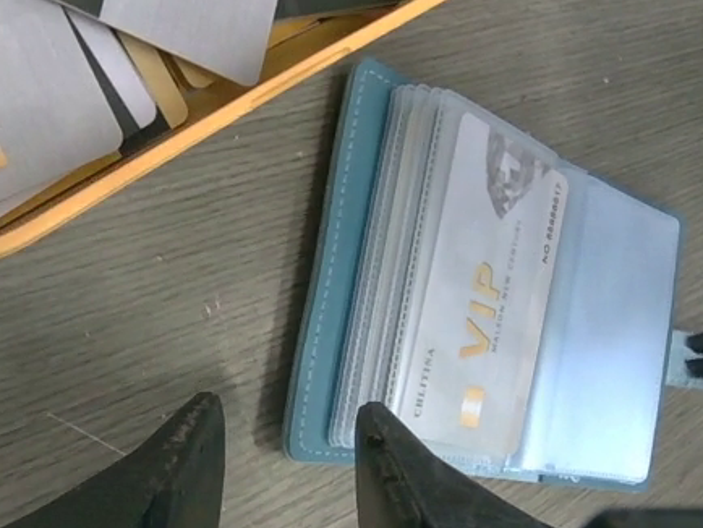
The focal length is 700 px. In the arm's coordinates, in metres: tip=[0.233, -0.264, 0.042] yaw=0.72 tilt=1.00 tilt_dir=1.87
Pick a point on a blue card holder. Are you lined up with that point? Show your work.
Blue card holder: at (609, 308)
Spot straight below the gripper: (229, 401)
Error right in the image ≈ 0.132 m
Error up in the image ≈ 0.024 m
Image right, in the arm's axes = (cos(yaw), sin(yaw)) = (cos(0.72), sin(0.72)) = (0.752, 0.659)
Image up, in the arm's axes = (-sin(yaw), cos(yaw)) = (-0.659, 0.752)
Move = error right * image right + error up * image up = 0.132 * (0.752, 0.659) + 0.024 * (-0.659, 0.752) = (0.083, 0.105) m
Target = tip + move = (0.233, -0.264) + (0.083, 0.105) = (0.316, -0.159) m
Length of the move = sqrt(0.083^2 + 0.105^2) = 0.134 m
Lined up (within 0.02 m)? 0.134 >= 0.02, so no
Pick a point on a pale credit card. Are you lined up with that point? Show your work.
Pale credit card: at (481, 311)
Spot straight below the gripper: (229, 401)
Error right in the image ≈ 0.067 m
Error up in the image ≈ 0.022 m
Image right, in the arm's axes = (cos(yaw), sin(yaw)) = (cos(0.72), sin(0.72)) = (0.752, 0.659)
Image up, in the arm's axes = (-sin(yaw), cos(yaw)) = (-0.659, 0.752)
Move = error right * image right + error up * image up = 0.067 * (0.752, 0.659) + 0.022 * (-0.659, 0.752) = (0.036, 0.061) m
Target = tip + move = (0.233, -0.264) + (0.036, 0.061) = (0.269, -0.203) m
Length of the move = sqrt(0.036^2 + 0.061^2) = 0.071 m
Lined up (within 0.02 m)? 0.071 >= 0.02, so no
